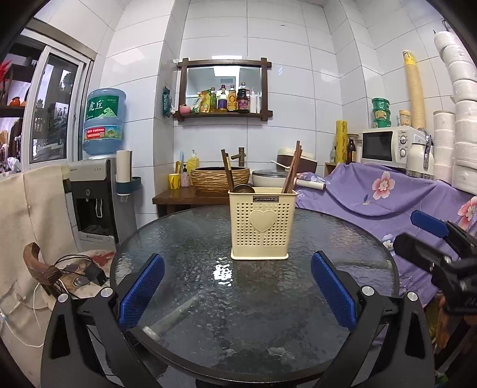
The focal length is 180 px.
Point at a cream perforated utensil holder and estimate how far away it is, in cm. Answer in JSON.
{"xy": [262, 224], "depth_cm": 38.0}
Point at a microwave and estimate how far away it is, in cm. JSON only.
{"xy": [386, 145], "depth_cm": 80.0}
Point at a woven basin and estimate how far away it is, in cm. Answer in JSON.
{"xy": [219, 178], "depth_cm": 102.4}
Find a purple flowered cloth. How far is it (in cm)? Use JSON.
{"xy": [388, 197], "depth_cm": 69.7}
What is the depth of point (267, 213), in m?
0.37
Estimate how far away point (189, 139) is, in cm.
136.8
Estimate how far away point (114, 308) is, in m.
0.06
